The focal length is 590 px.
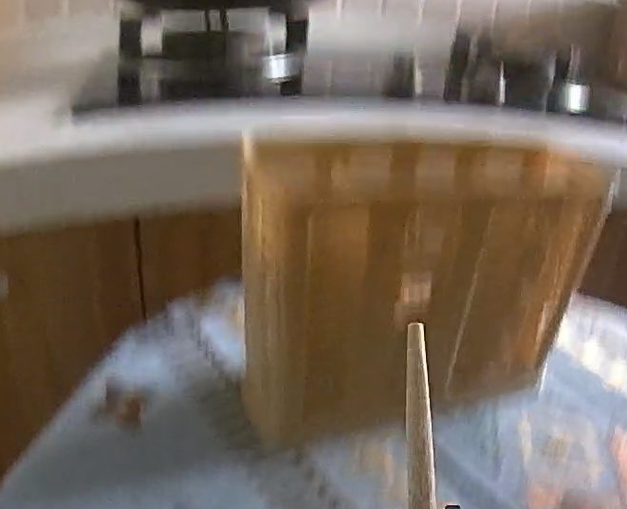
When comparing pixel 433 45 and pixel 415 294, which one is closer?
pixel 415 294

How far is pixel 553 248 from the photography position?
0.933 ft

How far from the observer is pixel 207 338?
37.6cm

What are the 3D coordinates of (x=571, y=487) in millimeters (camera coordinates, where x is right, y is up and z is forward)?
(139, -124, 275)

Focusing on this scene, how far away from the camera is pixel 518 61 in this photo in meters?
0.744

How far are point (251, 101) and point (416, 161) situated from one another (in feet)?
0.745

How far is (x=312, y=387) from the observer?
28.1 cm

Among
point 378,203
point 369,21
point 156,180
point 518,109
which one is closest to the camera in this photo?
point 378,203

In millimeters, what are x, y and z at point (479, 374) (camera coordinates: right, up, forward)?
(94, -68, 318)

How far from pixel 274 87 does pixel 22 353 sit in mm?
330

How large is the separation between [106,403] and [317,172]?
0.176m

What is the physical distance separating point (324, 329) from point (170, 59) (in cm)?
48.2

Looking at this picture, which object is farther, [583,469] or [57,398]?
[57,398]

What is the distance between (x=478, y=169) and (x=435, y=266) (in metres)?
0.092

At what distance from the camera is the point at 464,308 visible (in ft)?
0.934

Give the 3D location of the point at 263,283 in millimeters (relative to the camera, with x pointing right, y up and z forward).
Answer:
(-22, -12, 251)

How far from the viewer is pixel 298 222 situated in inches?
9.04

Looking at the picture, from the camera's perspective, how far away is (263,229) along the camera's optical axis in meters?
0.242

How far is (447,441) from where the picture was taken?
304mm

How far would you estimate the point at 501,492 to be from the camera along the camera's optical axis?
0.895ft

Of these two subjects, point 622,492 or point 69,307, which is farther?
point 69,307

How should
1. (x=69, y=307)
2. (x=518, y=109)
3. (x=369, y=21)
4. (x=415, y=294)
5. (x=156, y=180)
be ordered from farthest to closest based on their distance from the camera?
(x=369, y=21), (x=518, y=109), (x=69, y=307), (x=156, y=180), (x=415, y=294)

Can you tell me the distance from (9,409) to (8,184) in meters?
0.202
